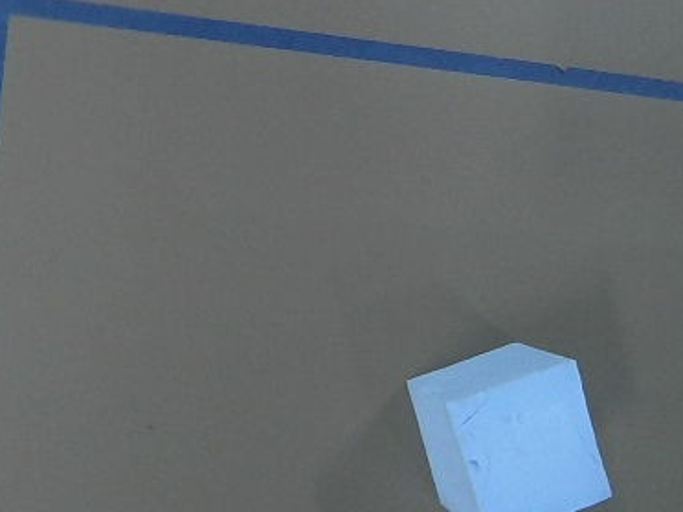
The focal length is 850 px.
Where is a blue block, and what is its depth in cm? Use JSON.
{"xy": [505, 428], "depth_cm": 35.2}
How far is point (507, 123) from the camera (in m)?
0.419
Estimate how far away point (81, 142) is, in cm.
37.7
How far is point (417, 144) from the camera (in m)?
0.409
